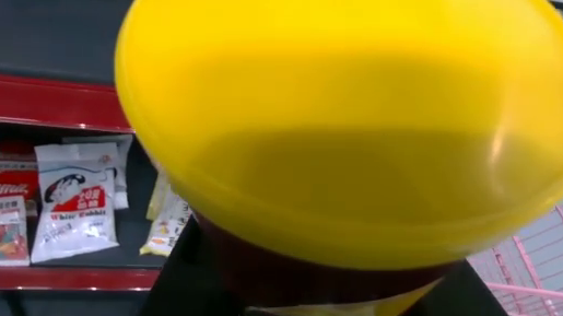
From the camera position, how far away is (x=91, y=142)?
698 mm

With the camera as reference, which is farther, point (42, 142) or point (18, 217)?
point (42, 142)

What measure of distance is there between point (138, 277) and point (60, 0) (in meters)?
0.45

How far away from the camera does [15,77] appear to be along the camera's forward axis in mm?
292

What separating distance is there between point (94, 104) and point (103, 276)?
1.375 ft

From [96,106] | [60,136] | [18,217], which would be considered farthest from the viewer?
[60,136]

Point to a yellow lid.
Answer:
(356, 105)

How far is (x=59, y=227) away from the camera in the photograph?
1.981 feet

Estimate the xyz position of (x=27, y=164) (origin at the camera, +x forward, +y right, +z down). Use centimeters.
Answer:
(67.2, -49.0, 1.3)

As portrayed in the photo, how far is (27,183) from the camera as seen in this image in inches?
24.68

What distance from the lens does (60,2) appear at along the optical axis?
1.219 feet

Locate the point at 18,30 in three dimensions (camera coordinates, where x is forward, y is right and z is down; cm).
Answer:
(32.8, -24.5, -11.9)

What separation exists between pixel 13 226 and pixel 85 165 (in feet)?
0.50

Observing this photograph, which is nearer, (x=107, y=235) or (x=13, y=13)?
(x=13, y=13)

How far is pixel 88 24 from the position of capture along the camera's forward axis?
35.5cm

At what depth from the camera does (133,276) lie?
614 mm

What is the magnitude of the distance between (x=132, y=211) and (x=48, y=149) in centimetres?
19.4

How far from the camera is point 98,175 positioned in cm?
65.8
